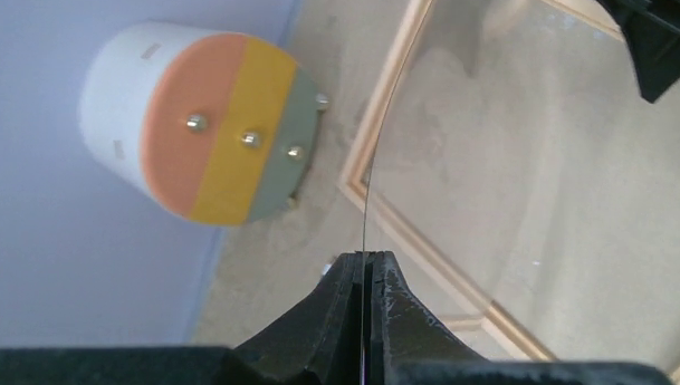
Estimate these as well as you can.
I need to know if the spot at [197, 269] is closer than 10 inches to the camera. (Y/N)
N.

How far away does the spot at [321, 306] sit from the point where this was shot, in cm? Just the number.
9.7

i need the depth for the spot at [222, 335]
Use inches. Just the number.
30.0

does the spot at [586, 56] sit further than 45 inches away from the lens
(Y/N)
N.

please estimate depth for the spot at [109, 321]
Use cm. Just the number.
72.7

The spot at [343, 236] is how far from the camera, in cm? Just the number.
65.4

